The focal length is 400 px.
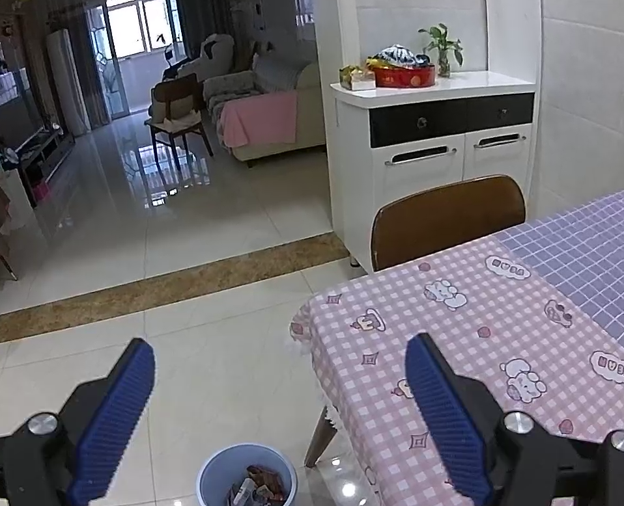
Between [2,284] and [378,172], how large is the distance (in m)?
2.370

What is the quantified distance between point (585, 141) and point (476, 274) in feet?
3.989

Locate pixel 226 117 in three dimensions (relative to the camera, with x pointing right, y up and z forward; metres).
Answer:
(-0.645, 1.040, 2.888)

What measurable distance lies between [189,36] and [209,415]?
5.899 metres

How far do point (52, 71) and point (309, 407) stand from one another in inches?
232.27

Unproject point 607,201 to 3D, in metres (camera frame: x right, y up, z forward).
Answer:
(0.842, 0.133, 0.898)

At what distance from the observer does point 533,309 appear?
620 millimetres

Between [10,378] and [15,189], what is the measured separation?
1988 mm

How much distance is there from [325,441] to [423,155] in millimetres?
1099

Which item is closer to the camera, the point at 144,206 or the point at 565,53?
the point at 565,53

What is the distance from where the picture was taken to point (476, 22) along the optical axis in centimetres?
162.4

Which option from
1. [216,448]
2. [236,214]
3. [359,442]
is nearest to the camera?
[359,442]

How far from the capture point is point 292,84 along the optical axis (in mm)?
3087

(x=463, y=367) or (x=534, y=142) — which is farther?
(x=534, y=142)

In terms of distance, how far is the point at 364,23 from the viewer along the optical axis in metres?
1.468

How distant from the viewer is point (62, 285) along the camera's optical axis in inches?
78.49

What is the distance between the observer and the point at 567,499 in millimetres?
337

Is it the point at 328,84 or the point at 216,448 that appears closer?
the point at 216,448

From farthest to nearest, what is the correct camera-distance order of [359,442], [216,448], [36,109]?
1. [36,109]
2. [216,448]
3. [359,442]

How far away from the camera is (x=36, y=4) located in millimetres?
3958

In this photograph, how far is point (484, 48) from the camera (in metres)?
1.712

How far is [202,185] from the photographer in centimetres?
300.0

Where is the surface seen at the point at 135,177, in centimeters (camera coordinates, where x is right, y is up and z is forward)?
(-158.2, 67.4, 330.2)
